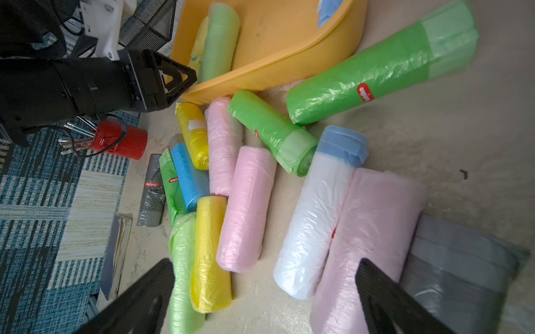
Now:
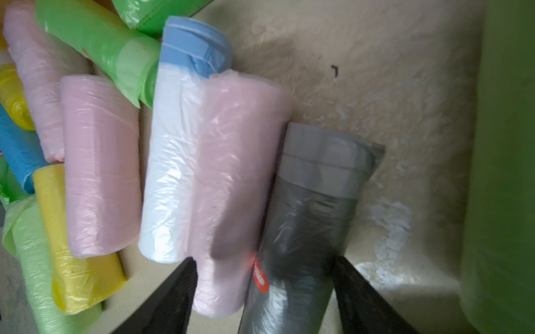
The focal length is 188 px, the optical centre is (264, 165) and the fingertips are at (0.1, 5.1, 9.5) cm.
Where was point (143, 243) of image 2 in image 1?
[282, 275]
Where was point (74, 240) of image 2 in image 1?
[224, 255]
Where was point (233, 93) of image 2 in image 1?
[388, 185]
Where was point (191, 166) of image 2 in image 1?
[331, 225]
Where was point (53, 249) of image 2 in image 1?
[199, 256]
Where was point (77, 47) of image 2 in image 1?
[251, 128]
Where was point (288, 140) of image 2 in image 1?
[428, 228]
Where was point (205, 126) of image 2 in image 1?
[352, 201]
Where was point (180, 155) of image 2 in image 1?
[326, 216]
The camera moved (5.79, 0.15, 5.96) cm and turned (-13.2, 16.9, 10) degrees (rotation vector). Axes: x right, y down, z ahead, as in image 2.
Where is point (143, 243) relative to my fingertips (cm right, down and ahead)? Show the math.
Match in image 1: (282, 275)
Lens distortion: small
With the camera's turn undone = (282, 275) rotated by (13.2, -16.9, -10) degrees = (241, 224)
Parallax in x = 241 − 143 = 98 px
Pixels from centre = 241 − 264 = -23 px
Depth = (focal length × move right − pixels from centre × move ahead) / parallax = (188 × 5.79 − (-23) × 5.96) / 98 = (1088.52 − (-137.08)) / 98 = 1225.6 / 98 = 12.5 cm
Right of the camera ≈ -8.0 cm
Down from the camera ≈ 4.9 cm
Offset = (right, down, depth) − fingertips = (-8.0, 4.9, 12.5) − (0.1, 5.1, 9.5) = (-8.1, -0.2, 3.0) cm
Would the fingertips close on that exact spot? no
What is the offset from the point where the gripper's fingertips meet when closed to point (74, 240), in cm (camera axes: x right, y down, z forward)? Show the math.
Match in image 1: (224, 255)
Lens distortion: small
With the camera's turn undone = (224, 255) rotated by (13.2, -16.9, -10) degrees = (180, 222)
Parallax in x = 180 − 74 = 106 px
Pixels from centre = 180 − 264 = -84 px
Depth = (focal length × move right − pixels from centre × move ahead) / parallax = (188 × 5.79 − (-84) × 5.96) / 106 = (1088.52 − (-500.64)) / 106 = 1589.16 / 106 = 15.0 cm
Right of the camera ≈ -15.2 cm
Down from the camera ≈ 5.6 cm
Offset = (right, down, depth) − fingertips = (-15.2, 5.6, 15.0) − (0.1, 5.1, 9.5) = (-15.3, 0.5, 5.5) cm
Would the fingertips close on that exact spot? no
